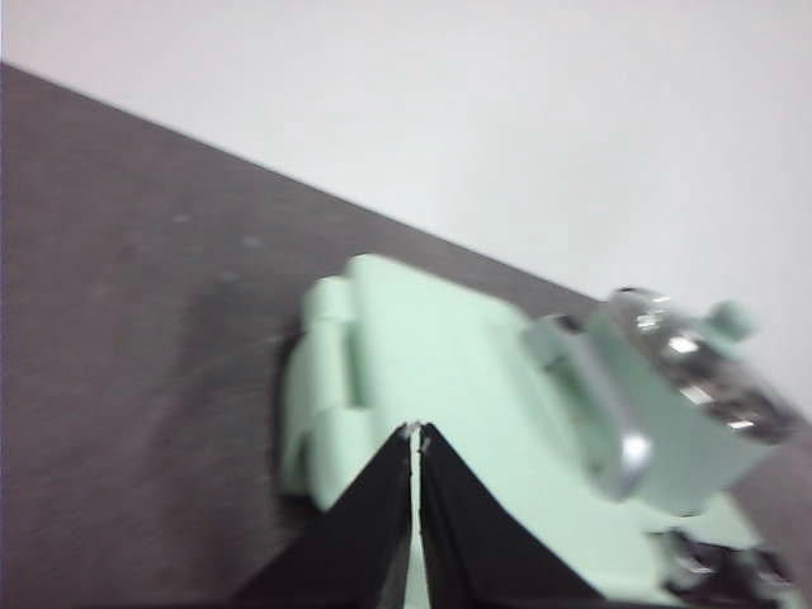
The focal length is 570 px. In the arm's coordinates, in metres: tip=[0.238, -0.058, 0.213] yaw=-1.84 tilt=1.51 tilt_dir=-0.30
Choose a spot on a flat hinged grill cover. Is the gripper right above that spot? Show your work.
Flat hinged grill cover: pixel (419, 368)
Spot straight below the gripper: below the image
Error right in the image ≈ 0.044 m
Error up in the image ≈ 0.194 m
Image right, in the arm's axes = (cos(yaw), sin(yaw)) = (cos(-1.84), sin(-1.84)) = (-0.266, -0.964)
Image up, in the arm's axes = (-sin(yaw), cos(yaw)) = (0.964, -0.266)
Move = error right × image right + error up × image up = 0.044 × (-0.266, -0.964) + 0.194 × (0.964, -0.266) = (0.175, -0.094) m
Target = tip + move = (0.238, -0.058) + (0.175, -0.094) = (0.413, -0.152) m
Length of the move = √(0.175² + (-0.094)²) = 0.199 m
Lined up (within 0.02 m)? 0.199 ≥ 0.02, so no
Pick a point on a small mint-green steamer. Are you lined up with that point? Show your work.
Small mint-green steamer: pixel (685, 432)
Spot straight below the gripper: below the image
Error right in the image ≈ 0.224 m
Error up in the image ≈ 0.209 m
Image right, in the arm's axes = (cos(yaw), sin(yaw)) = (cos(-1.84), sin(-1.84)) = (-0.266, -0.964)
Image up, in the arm's axes = (-sin(yaw), cos(yaw)) = (0.964, -0.266)
Move = error right × image right + error up × image up = 0.224 × (-0.266, -0.964) + 0.209 × (0.964, -0.266) = (0.142, -0.272) m
Target = tip + move = (0.238, -0.058) + (0.142, -0.272) = (0.380, -0.330) m
Length of the move = √(0.142² + (-0.272)²) = 0.307 m
Lined up (within 0.02 m)? 0.307 ≥ 0.02, so no
